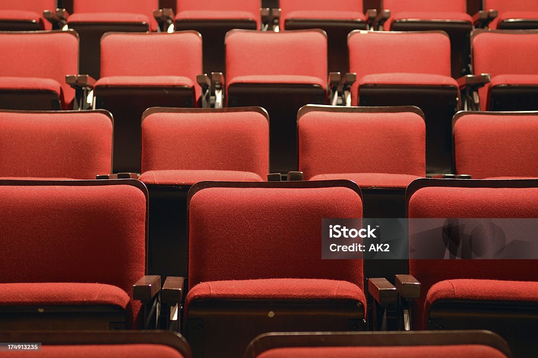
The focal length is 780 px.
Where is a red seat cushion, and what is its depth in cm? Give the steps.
Pixel: (277, 289)
Endpoints: (188, 291), (361, 289)
Size in pixels = sqrt((361 - 188)**2 + (291 - 289)**2) = 173 px
Physical size ~ 47.0 cm
Distance = focal length * physical size / size in pixels = 780 * 47.0 / 173 = 211.9 cm
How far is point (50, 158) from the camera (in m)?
2.84
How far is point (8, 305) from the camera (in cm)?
207.2
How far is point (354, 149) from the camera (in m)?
2.91
